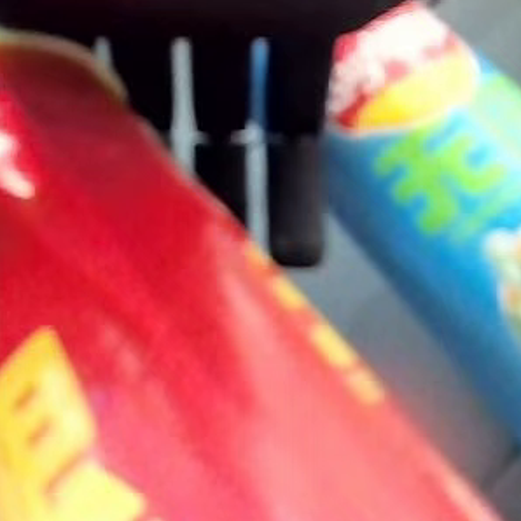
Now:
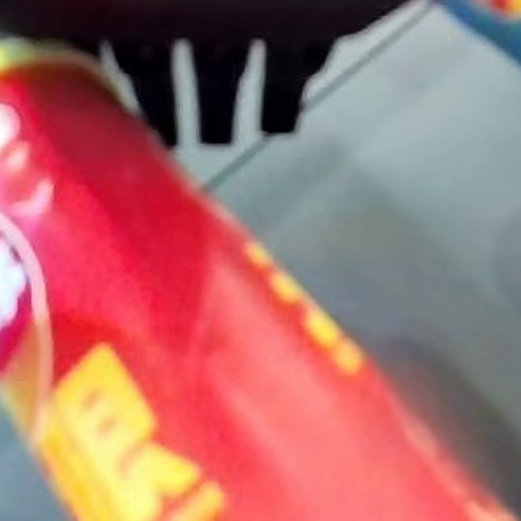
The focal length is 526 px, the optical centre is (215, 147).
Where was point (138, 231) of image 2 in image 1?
moved
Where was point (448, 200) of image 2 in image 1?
hidden
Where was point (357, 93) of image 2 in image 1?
hidden
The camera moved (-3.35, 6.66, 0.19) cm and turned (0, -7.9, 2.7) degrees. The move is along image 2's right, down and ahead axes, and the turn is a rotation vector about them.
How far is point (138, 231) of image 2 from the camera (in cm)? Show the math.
Same point in image 1: it moved, so can't triangulate
Depth ~ 7.7 cm
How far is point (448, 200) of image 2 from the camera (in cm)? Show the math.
Same point in image 1: hidden, so can't triangulate
Depth ~ 24.0 cm
